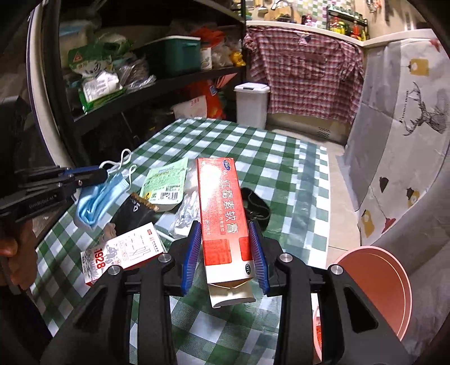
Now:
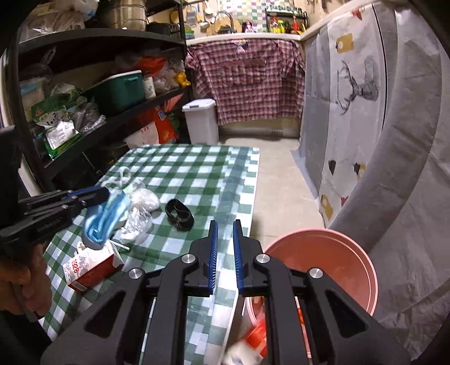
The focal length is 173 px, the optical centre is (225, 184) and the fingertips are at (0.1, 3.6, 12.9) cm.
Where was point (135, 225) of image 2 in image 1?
[194, 215]
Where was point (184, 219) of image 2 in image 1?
[263, 217]
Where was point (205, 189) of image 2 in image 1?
[278, 183]
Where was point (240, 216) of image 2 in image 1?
[318, 223]
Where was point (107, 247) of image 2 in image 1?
[153, 239]
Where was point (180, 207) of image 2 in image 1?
[255, 200]
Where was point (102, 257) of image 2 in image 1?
[144, 253]
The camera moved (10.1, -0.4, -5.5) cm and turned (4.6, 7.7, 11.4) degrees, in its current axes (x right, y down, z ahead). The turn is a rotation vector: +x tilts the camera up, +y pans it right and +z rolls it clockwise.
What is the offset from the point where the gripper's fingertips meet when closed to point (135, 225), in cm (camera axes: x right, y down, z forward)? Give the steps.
In image 1: (194, 215)
Lens distortion: too large to triangulate
Estimated depth ≈ 27.9 cm
Right of the camera ≈ -16.3 cm
Down from the camera ≈ 7.5 cm
From the fingertips = (right, down, depth) − fingertips = (-16.3, 7.5, 27.9) − (0.1, 3.6, 12.9) = (-16.4, 3.9, 15.0) cm
Would closing now pinch that exact spot? no
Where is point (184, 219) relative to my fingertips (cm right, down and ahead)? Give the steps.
In image 1: (263, 217)
Lens distortion: small
Without the rotation = (263, 217) rotated by (-4.6, -7.7, -11.4) degrees = (247, 225)
Parallax in x = 247 − 184 = 63 px
Pixels from centre = 247 − 225 = 22 px
Depth = (focal length × move right − pixels from centre × move ahead) / parallax = (173 × 10.1 − 22 × (-5.5)) / 63 = (1747.3 − (-121)) / 63 = 1868.3 / 63 = 29.7 cm
Right of the camera ≈ -7.3 cm
Down from the camera ≈ 6.4 cm
From the fingertips = (right, down, depth) − fingertips = (-7.3, 6.4, 29.7) − (0.1, 3.6, 12.9) = (-7.4, 2.8, 16.8) cm
Would closing now pinch that exact spot? no
